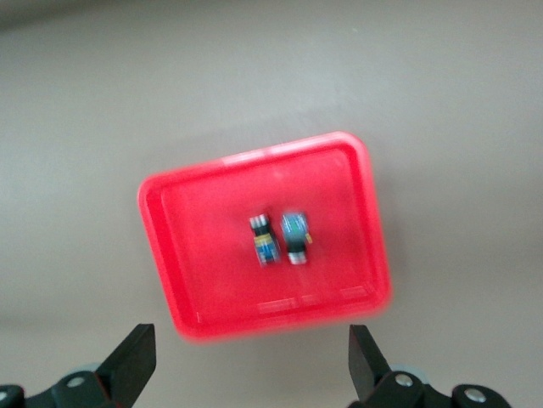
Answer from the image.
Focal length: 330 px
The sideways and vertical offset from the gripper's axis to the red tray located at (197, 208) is 107 mm to the left and 31 mm up.
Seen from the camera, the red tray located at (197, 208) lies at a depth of 501 mm.
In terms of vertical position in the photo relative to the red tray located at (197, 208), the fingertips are further down.
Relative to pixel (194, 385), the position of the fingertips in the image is higher.
